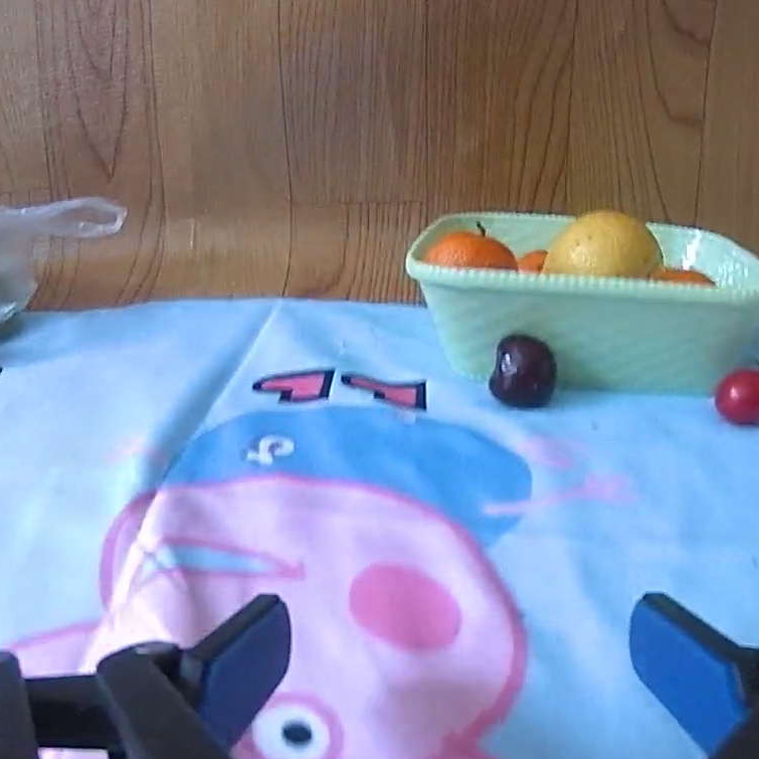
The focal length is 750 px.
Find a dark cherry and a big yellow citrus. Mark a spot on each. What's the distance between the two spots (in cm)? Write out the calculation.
Dark cherry: at (521, 369), depth ≈ 30.2 cm
Big yellow citrus: at (601, 243), depth ≈ 33.5 cm
Gap across the image ≈ 7.3 cm
Depth gap = 33.5 - 30.2 = 3.3 cm
Total distance = sqrt(gap across the image^2 + depth gap^2) = sqrt(7.3^2 + 3.3^2) = 8.0 cm
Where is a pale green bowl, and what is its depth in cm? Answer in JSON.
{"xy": [599, 337], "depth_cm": 31.3}
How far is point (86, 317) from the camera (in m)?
0.406
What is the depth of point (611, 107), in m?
0.434
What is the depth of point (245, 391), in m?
0.317
